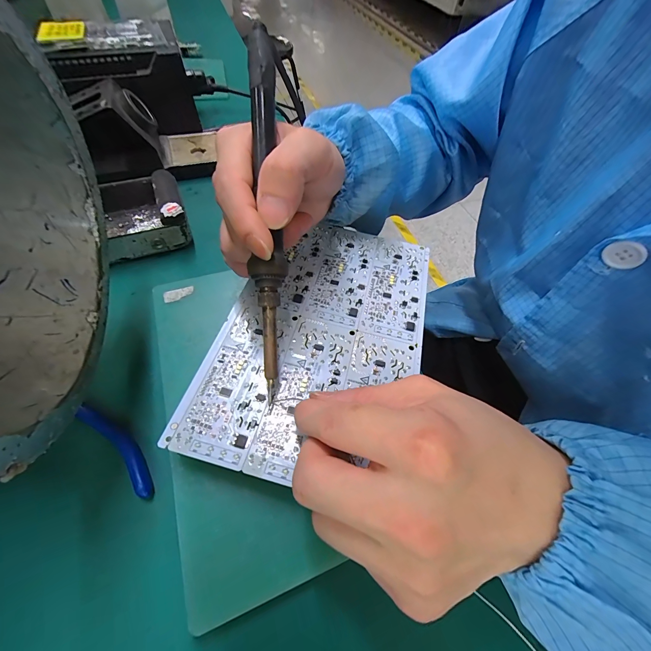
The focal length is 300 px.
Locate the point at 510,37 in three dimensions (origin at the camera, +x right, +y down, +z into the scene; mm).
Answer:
(138, -214, 223)

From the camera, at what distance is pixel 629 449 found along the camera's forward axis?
0.12m

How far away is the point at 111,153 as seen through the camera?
368 mm

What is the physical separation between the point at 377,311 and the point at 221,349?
4.45 inches

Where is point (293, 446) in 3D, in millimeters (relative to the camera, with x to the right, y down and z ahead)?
(-18, 67, 166)

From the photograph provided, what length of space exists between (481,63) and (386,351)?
0.26 m

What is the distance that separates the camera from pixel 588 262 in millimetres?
203

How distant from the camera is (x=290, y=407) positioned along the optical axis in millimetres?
177

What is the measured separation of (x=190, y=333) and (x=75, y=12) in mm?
463

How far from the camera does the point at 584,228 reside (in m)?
0.20

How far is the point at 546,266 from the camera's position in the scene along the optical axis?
23.4 cm

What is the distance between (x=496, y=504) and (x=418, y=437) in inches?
1.62

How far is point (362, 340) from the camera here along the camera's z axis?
0.685 feet

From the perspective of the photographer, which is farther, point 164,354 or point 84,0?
point 84,0

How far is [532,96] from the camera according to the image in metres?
0.23

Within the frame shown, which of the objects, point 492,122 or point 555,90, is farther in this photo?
point 492,122

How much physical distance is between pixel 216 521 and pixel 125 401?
10.1 centimetres

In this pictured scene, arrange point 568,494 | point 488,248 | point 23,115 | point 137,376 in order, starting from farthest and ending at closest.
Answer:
1. point 488,248
2. point 137,376
3. point 23,115
4. point 568,494

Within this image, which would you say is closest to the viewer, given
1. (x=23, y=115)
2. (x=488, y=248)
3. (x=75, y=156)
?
(x=23, y=115)

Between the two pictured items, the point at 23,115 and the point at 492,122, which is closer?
the point at 23,115

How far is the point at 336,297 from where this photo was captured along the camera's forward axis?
0.747ft

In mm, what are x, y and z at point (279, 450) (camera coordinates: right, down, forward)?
(-25, 68, 165)

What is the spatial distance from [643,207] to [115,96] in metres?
0.42
